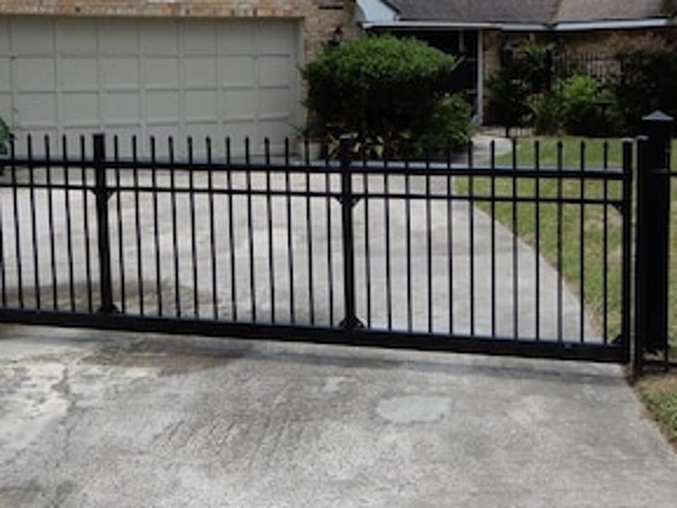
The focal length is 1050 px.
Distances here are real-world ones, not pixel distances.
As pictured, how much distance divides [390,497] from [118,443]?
53.7 inches

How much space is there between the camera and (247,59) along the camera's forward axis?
16974 mm

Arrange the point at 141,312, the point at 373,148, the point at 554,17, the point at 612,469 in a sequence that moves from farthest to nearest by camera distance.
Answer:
the point at 554,17 > the point at 373,148 > the point at 141,312 > the point at 612,469

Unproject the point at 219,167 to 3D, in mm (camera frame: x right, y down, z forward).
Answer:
(-725, -537, 6454)

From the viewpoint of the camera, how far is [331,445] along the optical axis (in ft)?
15.8

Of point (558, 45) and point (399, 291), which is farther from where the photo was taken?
point (558, 45)

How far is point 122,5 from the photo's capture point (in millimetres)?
15732

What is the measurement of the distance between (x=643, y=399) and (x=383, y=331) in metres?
1.54

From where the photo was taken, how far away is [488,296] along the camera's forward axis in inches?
292

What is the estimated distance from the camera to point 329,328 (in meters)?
6.17

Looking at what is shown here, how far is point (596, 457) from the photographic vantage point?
4590mm

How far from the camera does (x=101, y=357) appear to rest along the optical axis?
6.22 metres

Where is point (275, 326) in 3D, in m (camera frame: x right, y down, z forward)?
(-0.36, 0.42, 6.21)

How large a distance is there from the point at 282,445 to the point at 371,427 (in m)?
0.45

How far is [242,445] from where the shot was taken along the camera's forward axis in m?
4.84

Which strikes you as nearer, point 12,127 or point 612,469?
point 612,469

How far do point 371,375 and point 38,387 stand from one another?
5.75 ft

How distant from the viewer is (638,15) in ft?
64.2

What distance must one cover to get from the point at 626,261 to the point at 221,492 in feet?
8.06

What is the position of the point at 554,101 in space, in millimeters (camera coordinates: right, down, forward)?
(4035, -2847, 19191)

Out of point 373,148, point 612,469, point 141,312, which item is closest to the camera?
point 612,469

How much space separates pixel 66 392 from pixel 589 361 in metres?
2.77
